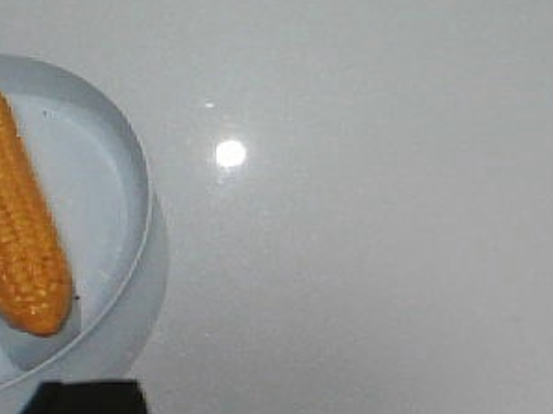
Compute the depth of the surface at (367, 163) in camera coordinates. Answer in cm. The surface at (367, 163) sits about 46.2 centimeters away.
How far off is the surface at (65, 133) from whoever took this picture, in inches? Maybe 18.9 inches.
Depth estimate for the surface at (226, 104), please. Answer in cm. The depth is 48.4 centimeters.
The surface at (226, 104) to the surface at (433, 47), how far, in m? Around 0.117 meters.
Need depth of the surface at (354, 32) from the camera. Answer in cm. The depth is 50.0 centimeters.
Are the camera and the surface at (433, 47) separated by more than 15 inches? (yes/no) yes
